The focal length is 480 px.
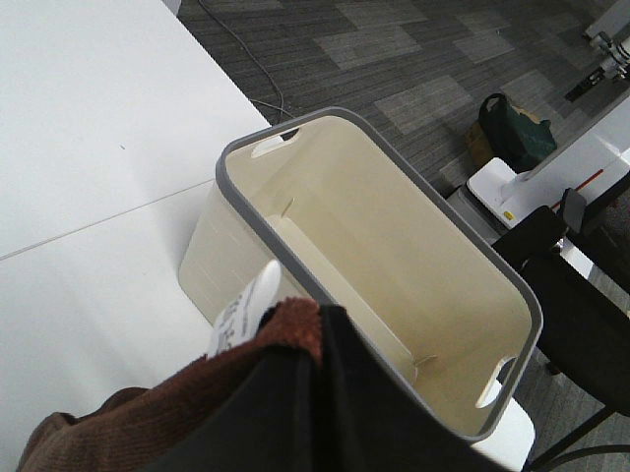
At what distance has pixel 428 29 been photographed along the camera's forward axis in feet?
11.80

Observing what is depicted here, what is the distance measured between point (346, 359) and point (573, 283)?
1.59 m

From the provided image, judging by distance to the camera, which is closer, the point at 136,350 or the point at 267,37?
the point at 136,350

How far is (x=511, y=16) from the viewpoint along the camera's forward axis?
4793mm

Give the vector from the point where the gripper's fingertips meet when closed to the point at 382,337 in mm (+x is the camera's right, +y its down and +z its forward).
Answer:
(99, 145, 575)

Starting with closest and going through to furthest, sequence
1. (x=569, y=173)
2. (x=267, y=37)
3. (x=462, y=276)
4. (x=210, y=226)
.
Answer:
1. (x=210, y=226)
2. (x=462, y=276)
3. (x=569, y=173)
4. (x=267, y=37)

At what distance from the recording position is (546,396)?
1.97m

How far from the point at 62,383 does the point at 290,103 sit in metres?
1.90

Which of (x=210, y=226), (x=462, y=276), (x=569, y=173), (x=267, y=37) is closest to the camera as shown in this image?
(x=210, y=226)

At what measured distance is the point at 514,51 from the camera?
165.71 inches

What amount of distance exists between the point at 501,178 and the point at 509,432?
6.252ft

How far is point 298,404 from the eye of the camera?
7.6cm

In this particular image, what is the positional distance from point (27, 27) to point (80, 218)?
1.158ft

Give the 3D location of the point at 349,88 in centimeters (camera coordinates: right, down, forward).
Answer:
(19.5, -66.6, 257.6)

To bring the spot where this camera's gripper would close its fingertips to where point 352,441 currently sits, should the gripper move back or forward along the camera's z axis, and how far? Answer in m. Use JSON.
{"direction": "back", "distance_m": 0.055}

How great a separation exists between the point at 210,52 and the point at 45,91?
1616mm

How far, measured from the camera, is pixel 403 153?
244.9cm

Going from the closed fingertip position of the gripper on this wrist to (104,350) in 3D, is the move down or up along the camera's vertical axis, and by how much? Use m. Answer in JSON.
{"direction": "down", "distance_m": 0.112}

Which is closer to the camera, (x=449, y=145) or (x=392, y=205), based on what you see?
(x=392, y=205)

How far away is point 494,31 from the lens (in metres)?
4.28

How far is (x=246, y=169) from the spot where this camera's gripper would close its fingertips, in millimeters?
441

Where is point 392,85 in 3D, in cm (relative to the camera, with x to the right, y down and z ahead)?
(45.9, -75.2, 282.5)

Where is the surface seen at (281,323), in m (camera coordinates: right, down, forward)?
(-0.007, 0.023, 0.104)

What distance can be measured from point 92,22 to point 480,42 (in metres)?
3.73

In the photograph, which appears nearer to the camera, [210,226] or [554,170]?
[210,226]

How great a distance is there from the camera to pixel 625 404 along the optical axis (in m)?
1.39

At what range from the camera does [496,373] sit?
21.56 inches
